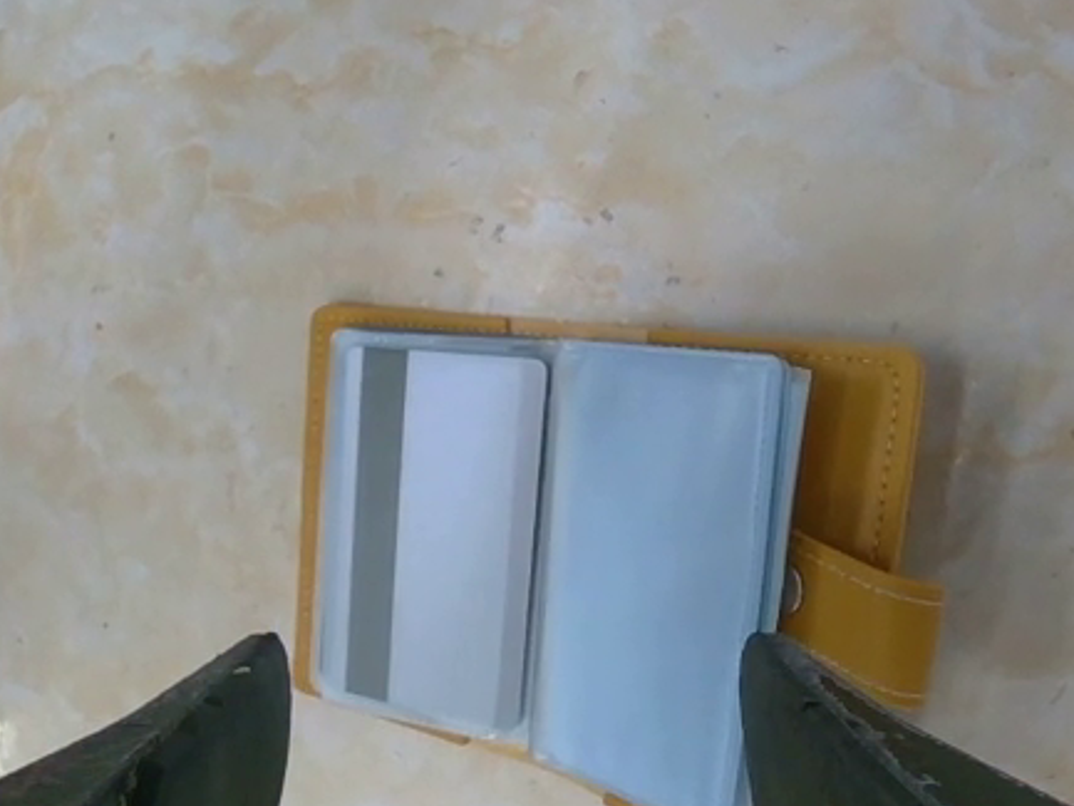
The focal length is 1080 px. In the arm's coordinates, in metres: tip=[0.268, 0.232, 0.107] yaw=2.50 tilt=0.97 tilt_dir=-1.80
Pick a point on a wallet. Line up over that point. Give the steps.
Wallet: pixel (648, 487)
Going straight down, the gripper lands at: (694, 612)
Offset right in the picture ≈ -0.011 m
Offset up in the picture ≈ 0.024 m
Picture right, in the arm's axes = (cos(yaw), sin(yaw)) = (cos(2.50), sin(2.50)) = (-0.801, 0.598)
Picture up, in the arm's axes = (-sin(yaw), cos(yaw)) = (-0.598, -0.801)
Move = offset right × picture right + offset up × picture up = -0.011 × (-0.801, 0.598) + 0.024 × (-0.598, -0.801) = (-0.006, -0.026) m
Goal = tip + move = (0.268, 0.232) + (-0.006, -0.026) = (0.262, 0.206) m
Distance to move = √((-0.006)² + (-0.026)²) = 0.027 m
Lined up before the move (within 0.02 m)? 0.027 ≥ 0.02, so no
